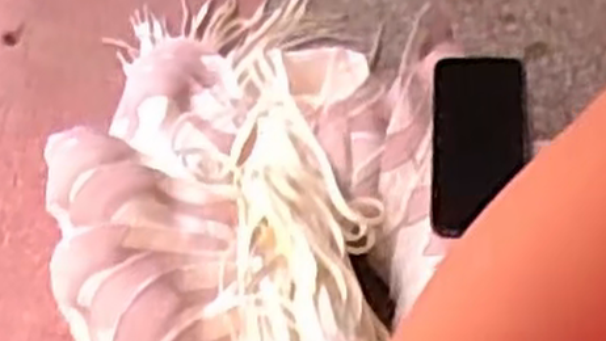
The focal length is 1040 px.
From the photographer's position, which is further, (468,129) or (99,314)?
(468,129)

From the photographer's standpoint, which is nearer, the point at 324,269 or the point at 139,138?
the point at 324,269

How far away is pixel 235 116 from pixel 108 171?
0.152 meters

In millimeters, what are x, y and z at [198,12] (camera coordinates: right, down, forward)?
(-119, -180, 1179)

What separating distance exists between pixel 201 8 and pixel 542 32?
39.5cm

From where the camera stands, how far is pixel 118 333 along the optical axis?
778mm

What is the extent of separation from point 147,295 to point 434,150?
28.4 cm

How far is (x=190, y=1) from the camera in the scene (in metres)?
1.186

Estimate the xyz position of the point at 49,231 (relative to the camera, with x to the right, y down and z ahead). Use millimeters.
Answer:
(-253, 61, 1026)

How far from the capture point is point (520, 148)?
0.917m

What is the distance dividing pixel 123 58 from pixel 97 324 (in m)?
0.413

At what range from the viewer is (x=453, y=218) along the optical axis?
883mm

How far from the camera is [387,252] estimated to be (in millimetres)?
926

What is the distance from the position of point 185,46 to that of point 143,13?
0.193m

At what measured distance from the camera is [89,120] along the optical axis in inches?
44.62

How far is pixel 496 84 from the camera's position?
0.923 m

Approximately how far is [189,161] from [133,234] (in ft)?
0.363

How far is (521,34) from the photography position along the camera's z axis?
121.0cm

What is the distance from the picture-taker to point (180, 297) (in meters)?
0.797

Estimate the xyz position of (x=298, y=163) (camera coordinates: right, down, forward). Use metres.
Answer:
(-0.004, -0.006, 0.896)
